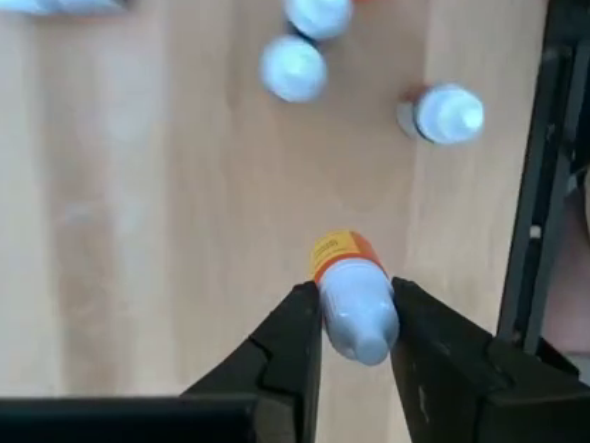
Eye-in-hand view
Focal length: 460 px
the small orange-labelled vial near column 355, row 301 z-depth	89 millimeters
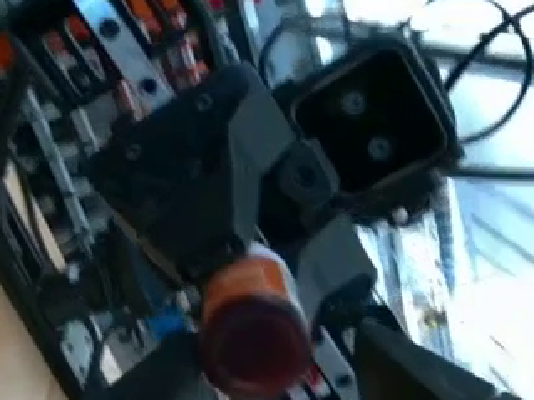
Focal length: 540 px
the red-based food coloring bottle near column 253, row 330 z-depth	92 millimeters
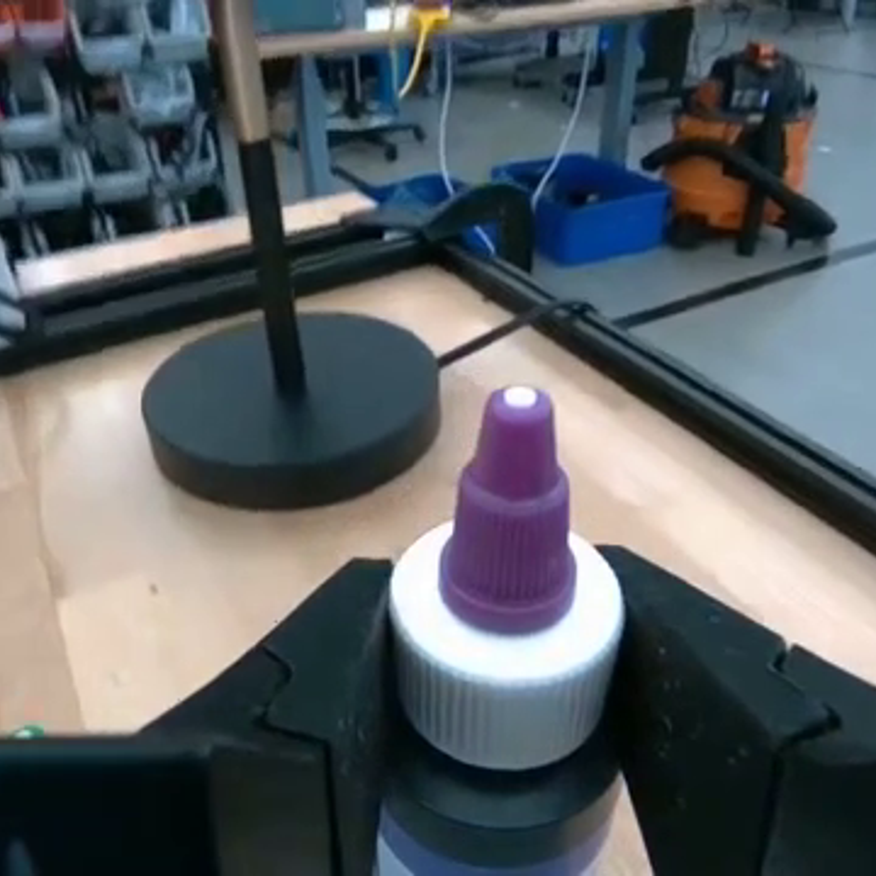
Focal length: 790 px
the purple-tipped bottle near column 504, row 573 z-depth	78 millimeters
